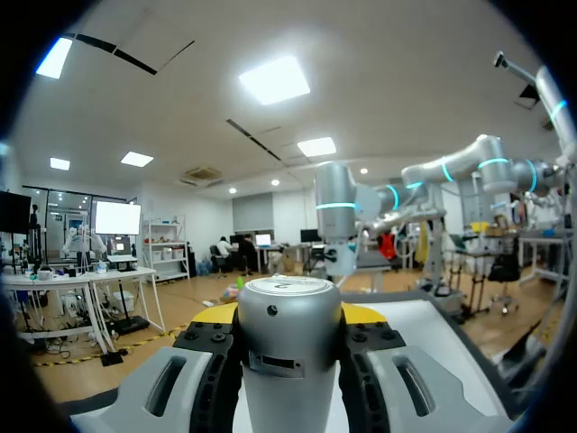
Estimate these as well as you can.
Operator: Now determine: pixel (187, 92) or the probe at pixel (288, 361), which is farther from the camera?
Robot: Pixel (187, 92) is deeper.
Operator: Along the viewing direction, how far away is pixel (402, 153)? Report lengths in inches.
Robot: Pixel (402, 153) sits about 134.1 in away.
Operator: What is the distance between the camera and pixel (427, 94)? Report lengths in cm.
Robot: 153.8 cm, roughly.
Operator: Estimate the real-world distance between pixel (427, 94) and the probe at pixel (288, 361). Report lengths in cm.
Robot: Estimated: 281.9 cm.
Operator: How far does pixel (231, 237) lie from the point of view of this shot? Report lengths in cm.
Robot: Its depth is about 563.0 cm.
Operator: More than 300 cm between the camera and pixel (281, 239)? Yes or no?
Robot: Yes.
